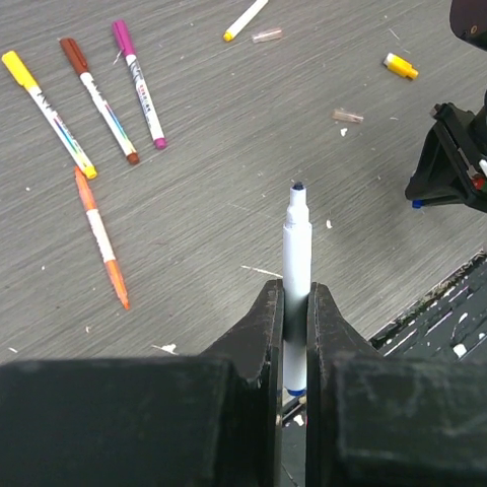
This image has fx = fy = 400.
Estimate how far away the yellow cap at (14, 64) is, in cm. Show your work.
True span ≈ 3.8 cm
Edges: (6, 52), (30, 87)
Span in pixels = sqrt((30 - 6)^2 + (87 - 52)^2) = 42 px
Distance from the camera = focal length * true span / span in pixels = 400 * 3.8 / 42 = 36.2 cm
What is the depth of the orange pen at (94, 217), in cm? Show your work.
True span ≈ 13.6 cm
Edges: (76, 167), (127, 308)
Span in pixels = sqrt((127 - 76)^2 + (308 - 167)^2) = 150 px
Distance from the camera = focal length * true span / span in pixels = 400 * 13.6 / 150 = 36.3 cm
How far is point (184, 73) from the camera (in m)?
0.403
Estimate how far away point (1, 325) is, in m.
0.320
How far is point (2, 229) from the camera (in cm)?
33.5
